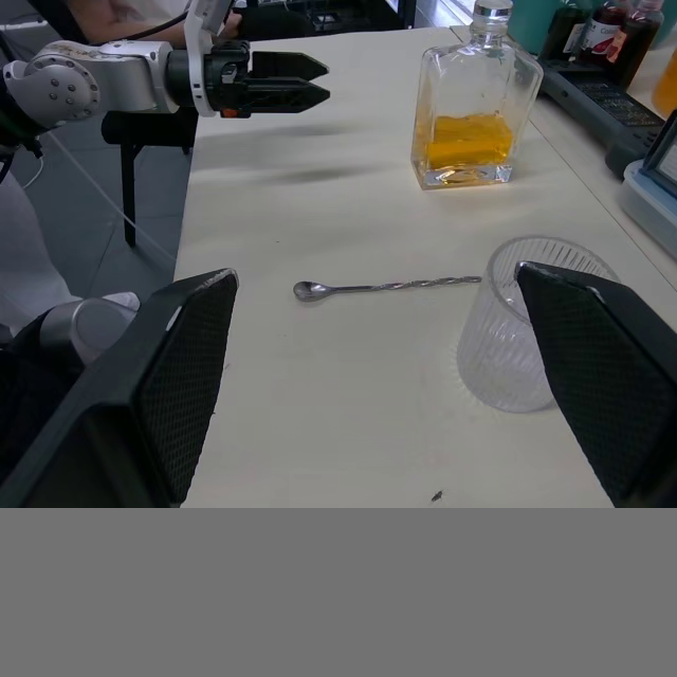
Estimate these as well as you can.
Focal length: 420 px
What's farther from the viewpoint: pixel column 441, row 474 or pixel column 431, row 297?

Pixel column 431, row 297 is the farther one.

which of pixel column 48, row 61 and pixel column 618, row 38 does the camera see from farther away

Pixel column 618, row 38, by depth.

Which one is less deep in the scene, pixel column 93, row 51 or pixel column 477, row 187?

It's pixel column 93, row 51.

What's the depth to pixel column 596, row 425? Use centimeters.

Depth: 7.4 centimetres.

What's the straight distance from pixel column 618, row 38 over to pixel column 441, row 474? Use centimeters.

Estimated: 52.2 centimetres.

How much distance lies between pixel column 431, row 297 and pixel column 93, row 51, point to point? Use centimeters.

roughly 34.2 centimetres

